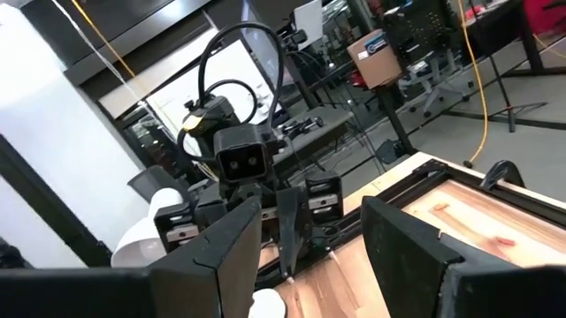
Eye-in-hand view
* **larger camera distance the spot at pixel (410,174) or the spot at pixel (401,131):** the spot at pixel (401,131)
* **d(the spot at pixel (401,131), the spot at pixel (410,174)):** 2.0m
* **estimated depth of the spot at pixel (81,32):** 2.9m
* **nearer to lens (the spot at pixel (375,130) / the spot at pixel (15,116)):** the spot at pixel (15,116)
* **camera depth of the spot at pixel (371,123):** 3.6m
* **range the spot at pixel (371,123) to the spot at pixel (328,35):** 1.2m
